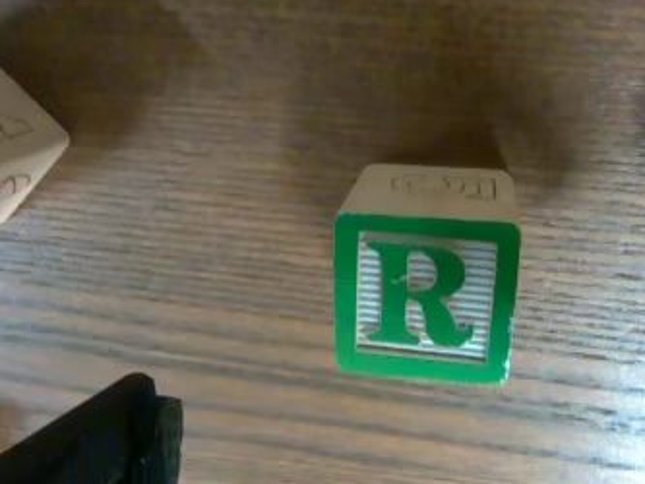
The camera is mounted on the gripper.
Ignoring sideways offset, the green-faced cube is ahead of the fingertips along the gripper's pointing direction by 1.8 centimetres.
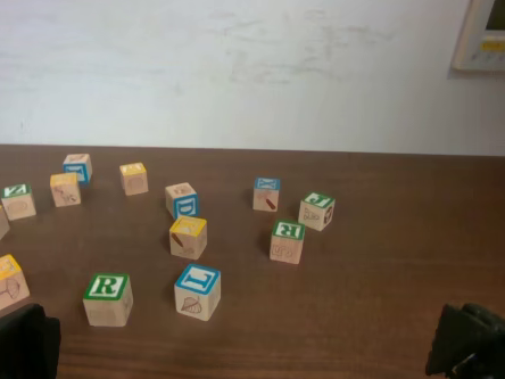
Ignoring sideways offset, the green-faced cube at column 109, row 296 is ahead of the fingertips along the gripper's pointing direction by 16.0 centimetres.
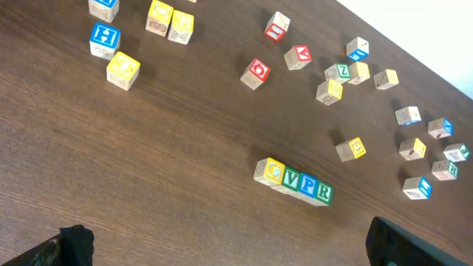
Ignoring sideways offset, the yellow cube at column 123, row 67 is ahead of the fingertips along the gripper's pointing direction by 26.1 centimetres.
